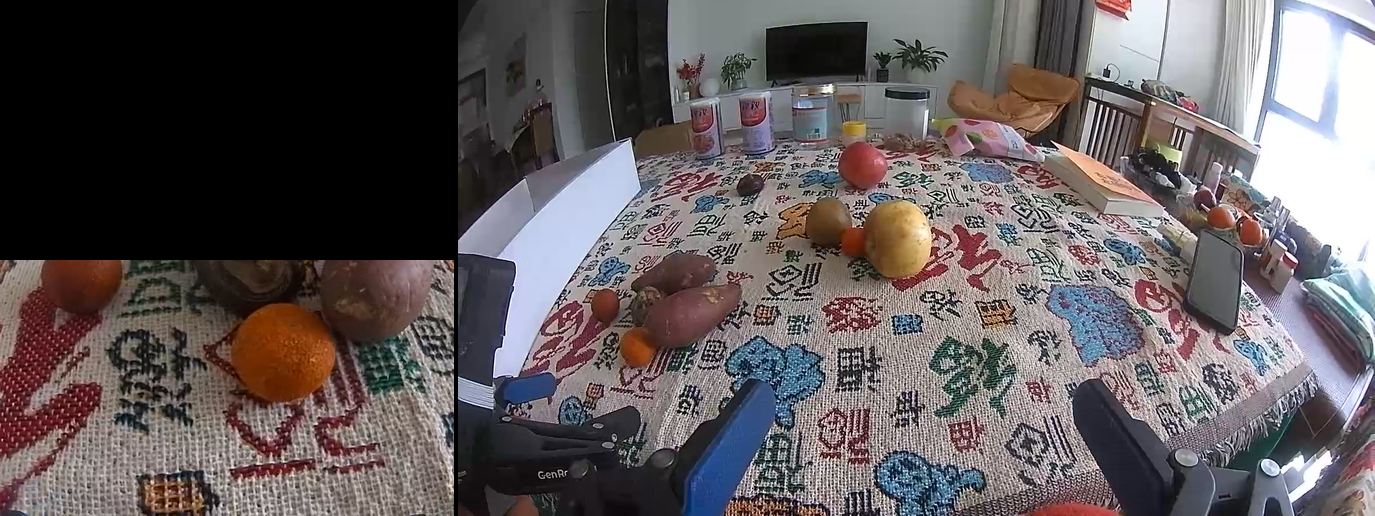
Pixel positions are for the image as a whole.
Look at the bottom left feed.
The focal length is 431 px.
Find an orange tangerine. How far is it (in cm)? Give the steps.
Location: (283, 352)
Opposite edges: (240, 381), (325, 324)
Span in the image = sqrt((325 - 240)**2 + (381 - 324)**2) = 102 px
True span ~ 3.2 cm
Distance = focal length * true span / span in the image = 431 * 3.2 / 102 = 13.5 cm
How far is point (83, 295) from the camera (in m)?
0.151
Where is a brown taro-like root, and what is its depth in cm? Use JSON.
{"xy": [250, 260], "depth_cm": 14.4}
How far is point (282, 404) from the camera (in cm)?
14.1
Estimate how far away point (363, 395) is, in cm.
14.1
